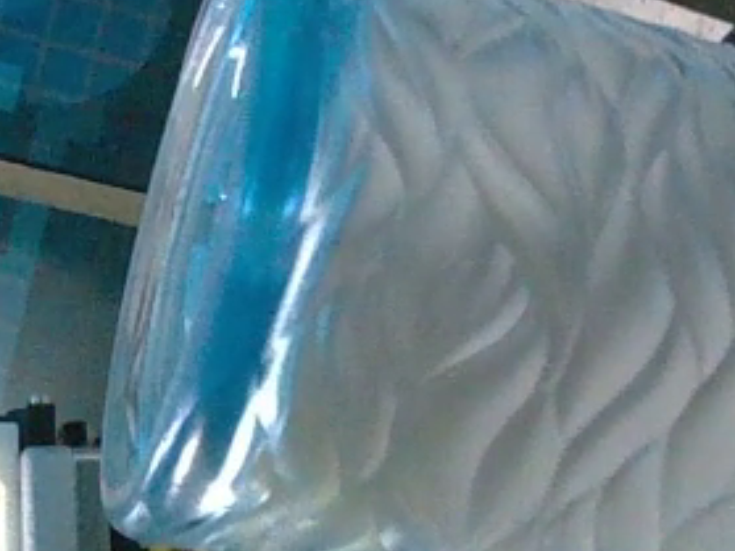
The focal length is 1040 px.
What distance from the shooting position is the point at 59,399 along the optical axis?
830 mm

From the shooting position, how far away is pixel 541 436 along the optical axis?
4.07 inches

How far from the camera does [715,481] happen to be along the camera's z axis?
0.351ft

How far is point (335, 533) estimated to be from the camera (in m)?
0.106

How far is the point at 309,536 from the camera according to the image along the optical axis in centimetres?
10.6

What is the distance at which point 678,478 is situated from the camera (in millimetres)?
106

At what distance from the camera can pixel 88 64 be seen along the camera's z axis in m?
0.761
